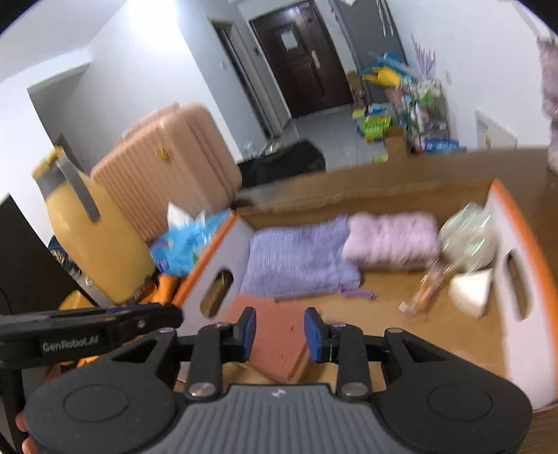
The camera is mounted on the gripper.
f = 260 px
Question: Find the depth of the point at (296, 262). (Unit: meters) Digits only.
Answer: 0.281

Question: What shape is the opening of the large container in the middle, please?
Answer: Roughly rectangular

Question: Which sits further from the lens, the surface at (278, 127) or the surface at (415, 121)?
Answer: surface at (278, 127)

Question: Taking depth into account, what's the distance between the point at (296, 262) and the surface at (415, 121)? (Unit: meters) Digits only.
Answer: 1.873

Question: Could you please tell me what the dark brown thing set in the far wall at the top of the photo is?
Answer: It is a door.

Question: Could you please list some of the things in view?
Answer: Open box, folded cloths, plastic bag, door, gripper

Question: The surface at (428, 137) and the surface at (160, 218): distance? (Unit: meters) Digits only.
Answer: 1.844

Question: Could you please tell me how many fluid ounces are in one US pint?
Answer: 16 fluid ounces

